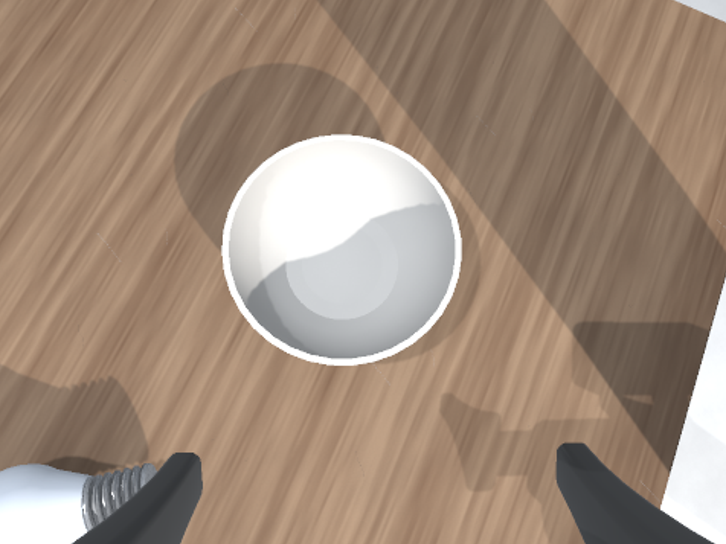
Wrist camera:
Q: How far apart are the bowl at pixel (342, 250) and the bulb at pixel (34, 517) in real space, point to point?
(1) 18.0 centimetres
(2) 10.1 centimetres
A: (1)
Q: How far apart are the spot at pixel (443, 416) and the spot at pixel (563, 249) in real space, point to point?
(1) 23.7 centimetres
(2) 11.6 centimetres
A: (2)
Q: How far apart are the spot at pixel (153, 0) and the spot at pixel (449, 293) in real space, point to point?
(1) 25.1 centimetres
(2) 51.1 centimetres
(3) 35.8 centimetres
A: (1)
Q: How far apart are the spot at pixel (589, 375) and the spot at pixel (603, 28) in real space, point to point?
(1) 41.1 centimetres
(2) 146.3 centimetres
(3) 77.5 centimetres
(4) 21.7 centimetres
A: (4)
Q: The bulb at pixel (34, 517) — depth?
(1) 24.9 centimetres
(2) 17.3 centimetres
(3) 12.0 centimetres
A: (1)
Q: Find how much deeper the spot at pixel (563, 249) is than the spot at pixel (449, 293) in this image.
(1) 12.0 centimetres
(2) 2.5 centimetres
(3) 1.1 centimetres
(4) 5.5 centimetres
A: (4)
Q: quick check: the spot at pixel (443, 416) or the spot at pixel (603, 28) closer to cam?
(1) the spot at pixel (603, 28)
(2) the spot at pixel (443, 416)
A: (2)
